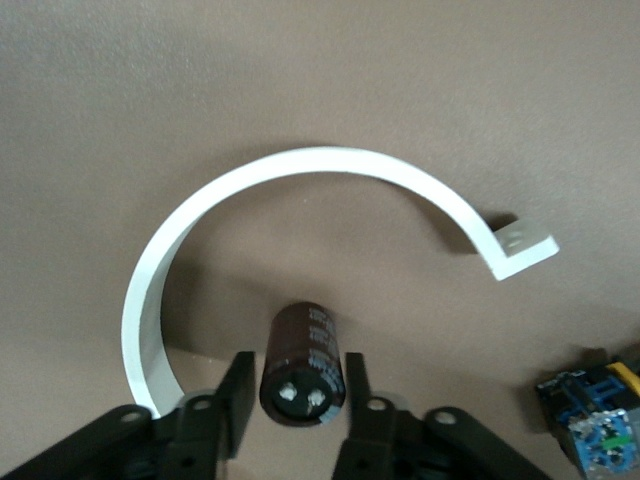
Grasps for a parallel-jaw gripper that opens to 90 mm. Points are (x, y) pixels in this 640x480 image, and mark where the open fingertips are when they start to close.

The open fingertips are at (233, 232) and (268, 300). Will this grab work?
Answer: No

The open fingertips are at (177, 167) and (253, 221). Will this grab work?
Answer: Yes

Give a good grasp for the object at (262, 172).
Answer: [[243, 129], [283, 206]]

